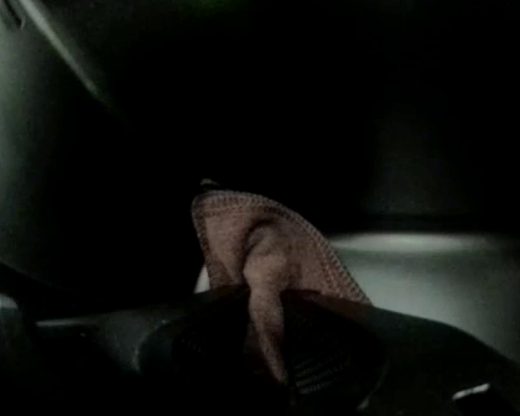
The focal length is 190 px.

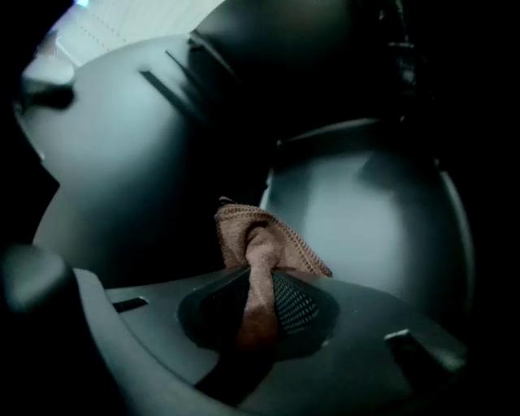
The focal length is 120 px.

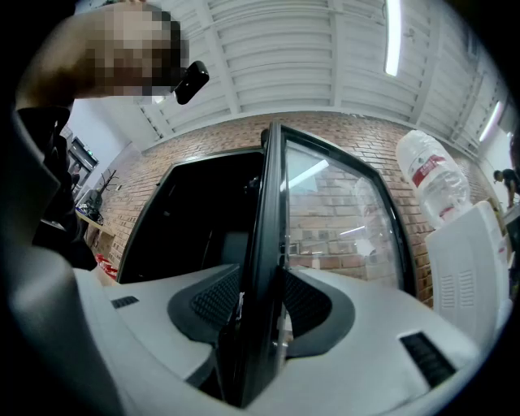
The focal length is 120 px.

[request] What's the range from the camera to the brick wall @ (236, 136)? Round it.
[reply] About 1.13 m
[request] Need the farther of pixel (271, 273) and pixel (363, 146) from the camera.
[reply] Pixel (363, 146)
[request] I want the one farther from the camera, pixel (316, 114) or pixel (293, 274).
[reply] Pixel (316, 114)
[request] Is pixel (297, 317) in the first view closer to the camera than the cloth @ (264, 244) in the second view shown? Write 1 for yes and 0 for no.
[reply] 1
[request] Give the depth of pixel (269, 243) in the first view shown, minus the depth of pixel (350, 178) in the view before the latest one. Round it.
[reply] -0.04 m
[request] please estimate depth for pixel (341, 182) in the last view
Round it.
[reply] About 0.22 m
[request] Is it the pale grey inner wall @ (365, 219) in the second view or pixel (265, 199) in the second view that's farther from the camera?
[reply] Pixel (265, 199) in the second view
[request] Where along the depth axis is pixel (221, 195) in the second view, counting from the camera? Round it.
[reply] About 0.15 m
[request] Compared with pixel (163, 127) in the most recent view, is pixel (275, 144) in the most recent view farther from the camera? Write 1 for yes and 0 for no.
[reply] 0
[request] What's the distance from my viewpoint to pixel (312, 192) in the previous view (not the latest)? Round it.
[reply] About 0.18 m
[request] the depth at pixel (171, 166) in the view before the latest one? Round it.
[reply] About 0.10 m
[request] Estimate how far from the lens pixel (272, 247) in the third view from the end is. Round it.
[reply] About 0.11 m
